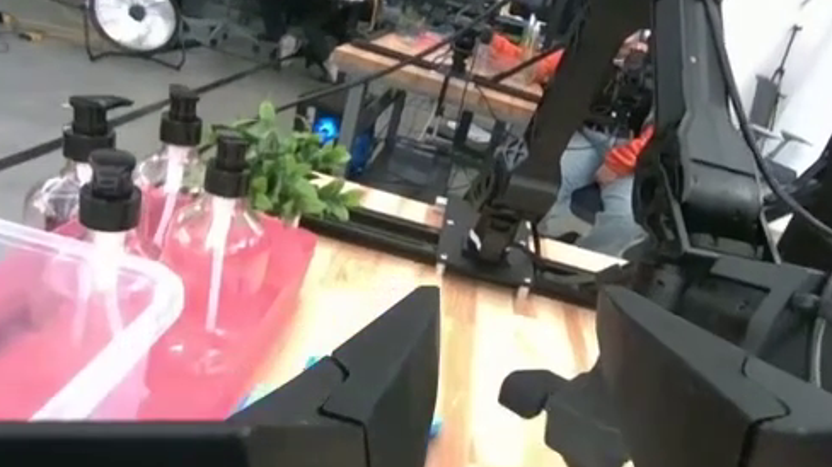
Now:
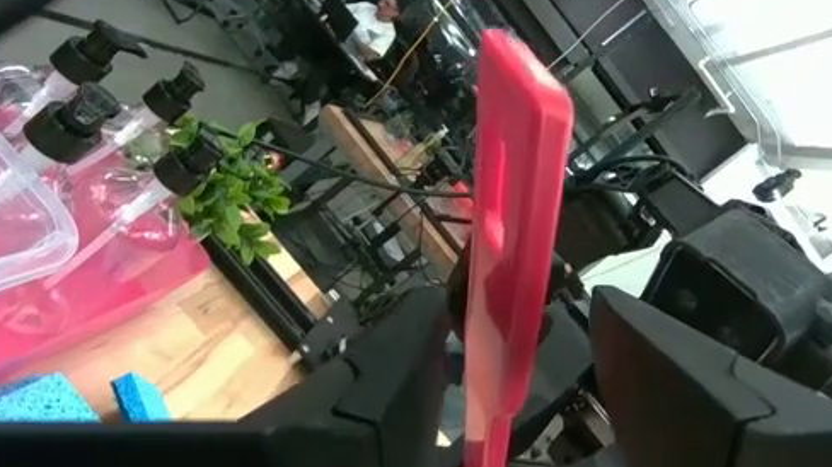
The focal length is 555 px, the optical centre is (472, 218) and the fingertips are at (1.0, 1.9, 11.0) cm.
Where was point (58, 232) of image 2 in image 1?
[160, 284]
